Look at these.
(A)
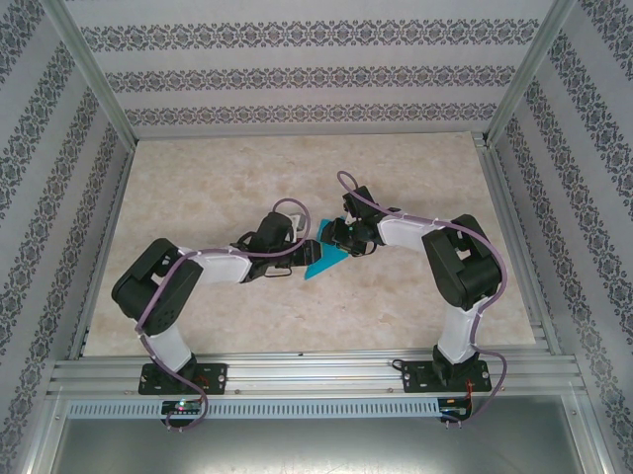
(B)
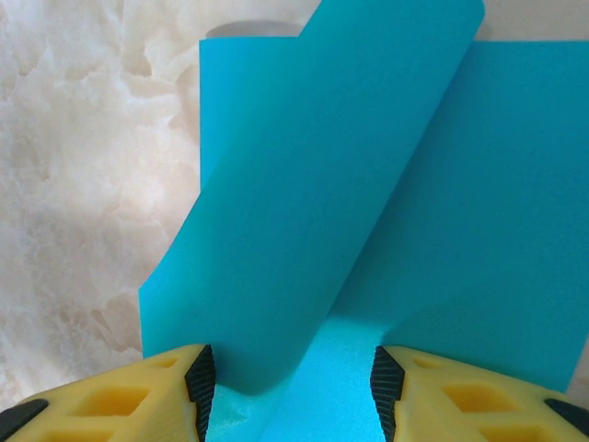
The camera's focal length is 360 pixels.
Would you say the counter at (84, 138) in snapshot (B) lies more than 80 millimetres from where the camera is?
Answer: Yes
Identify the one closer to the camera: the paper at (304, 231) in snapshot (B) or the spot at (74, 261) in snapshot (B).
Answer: The paper at (304, 231) in snapshot (B)
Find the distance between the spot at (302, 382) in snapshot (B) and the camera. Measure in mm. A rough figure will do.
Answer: Approximately 101 millimetres
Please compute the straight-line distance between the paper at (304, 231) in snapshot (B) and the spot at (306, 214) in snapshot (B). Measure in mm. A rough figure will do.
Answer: Approximately 4 millimetres
